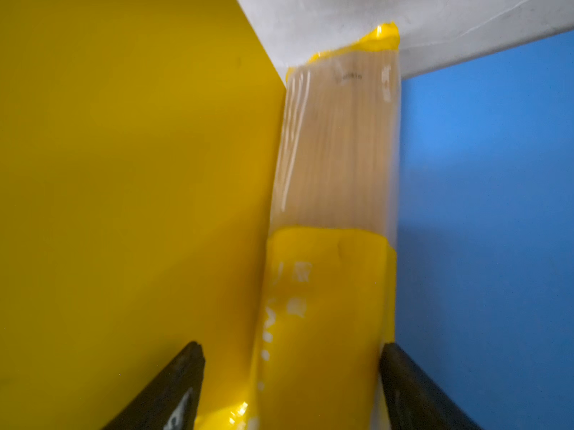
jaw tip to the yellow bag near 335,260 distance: 3.9cm
